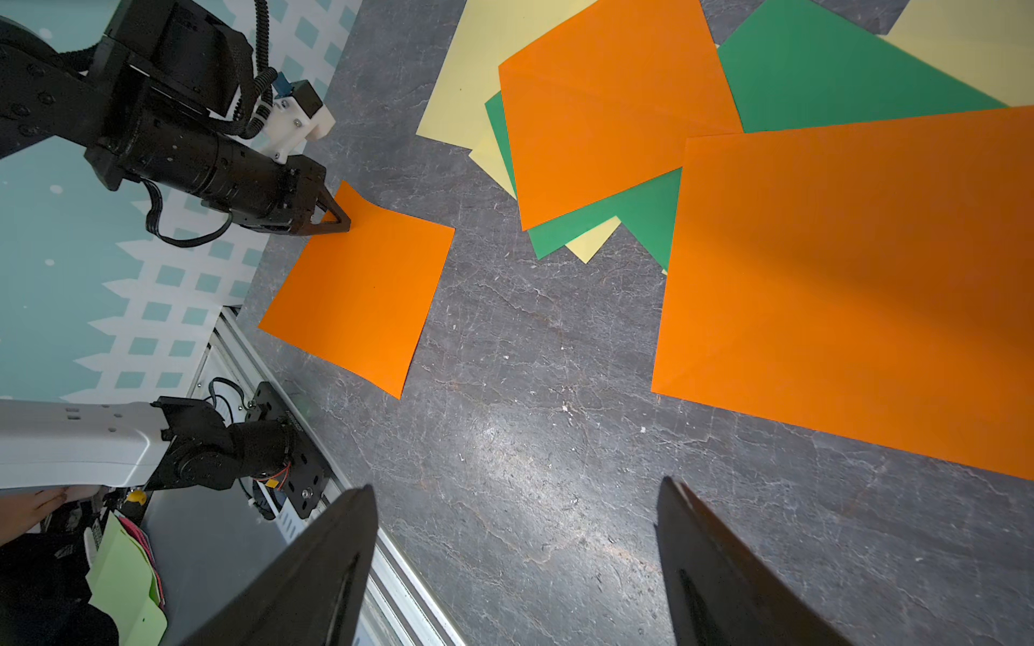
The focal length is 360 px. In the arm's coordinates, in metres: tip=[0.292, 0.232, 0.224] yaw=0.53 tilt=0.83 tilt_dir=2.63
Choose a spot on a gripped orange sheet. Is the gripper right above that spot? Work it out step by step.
Gripped orange sheet: pixel (350, 306)
Where the gripper would land: (644, 444)
Offset right in the image ~ -0.355 m
Offset up in the image ~ 0.141 m
Image right, in the arm's axes = (cos(yaw), sin(yaw)) = (cos(0.53), sin(0.53)) = (0.863, 0.506)
Image up, in the arm's axes = (-sin(yaw), cos(yaw)) = (-0.506, 0.863)
Move = offset right * image right + offset up * image up = -0.355 * (0.863, 0.506) + 0.141 * (-0.506, 0.863) = (-0.378, -0.058) m
Goal = tip + move = (0.292, 0.232) + (-0.378, -0.058) = (-0.086, 0.174) m
Length of the move = sqrt((-0.378)**2 + (-0.058)**2) = 0.382 m
Lined up (within 0.02 m)? 0.382 >= 0.02, so no
